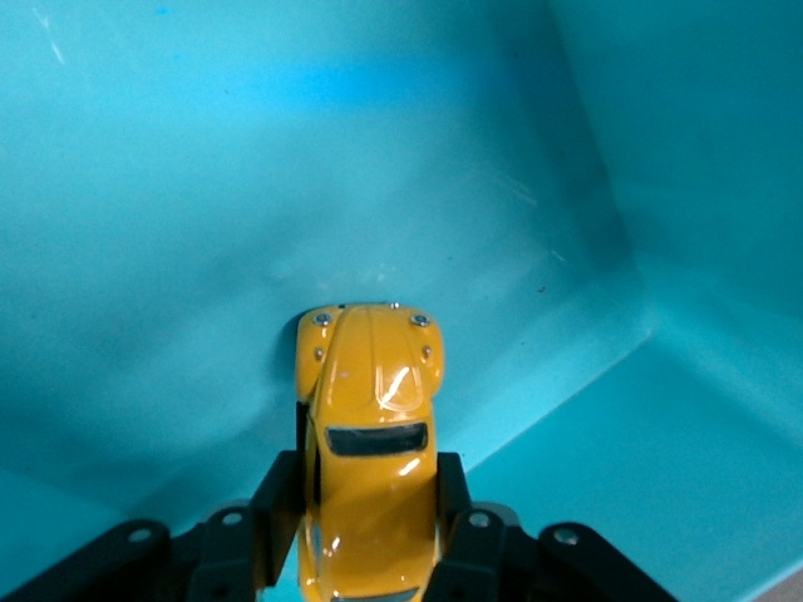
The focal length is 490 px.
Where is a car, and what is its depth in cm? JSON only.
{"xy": [369, 358], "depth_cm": 14.7}
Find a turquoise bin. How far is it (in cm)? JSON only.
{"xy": [567, 178], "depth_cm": 17.5}
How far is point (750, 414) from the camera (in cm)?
19.7
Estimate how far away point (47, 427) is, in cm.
15.5
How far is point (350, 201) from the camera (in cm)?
15.2
